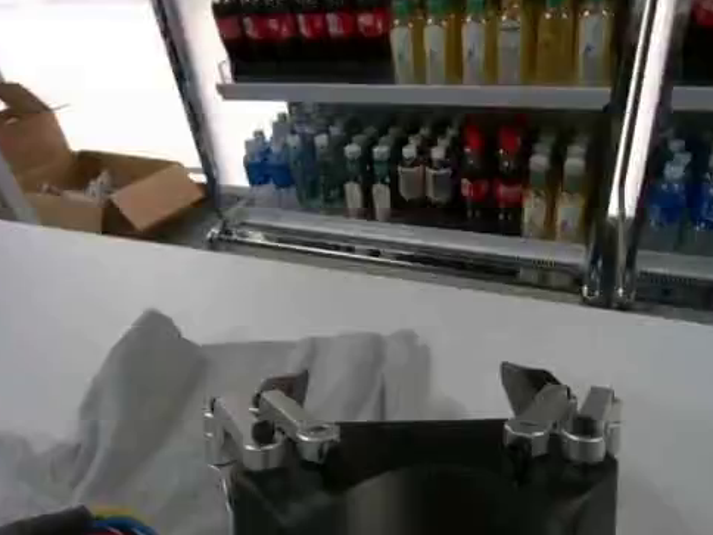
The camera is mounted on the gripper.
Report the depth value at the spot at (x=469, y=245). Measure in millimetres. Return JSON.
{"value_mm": 1082}
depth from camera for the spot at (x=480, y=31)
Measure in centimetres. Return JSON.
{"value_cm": 91.3}
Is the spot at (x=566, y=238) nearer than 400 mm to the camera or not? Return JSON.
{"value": false}
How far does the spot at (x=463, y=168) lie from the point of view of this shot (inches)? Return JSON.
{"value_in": 41.6}
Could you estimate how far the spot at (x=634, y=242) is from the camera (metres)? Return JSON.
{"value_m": 0.896}
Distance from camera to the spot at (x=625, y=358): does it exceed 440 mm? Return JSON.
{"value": false}
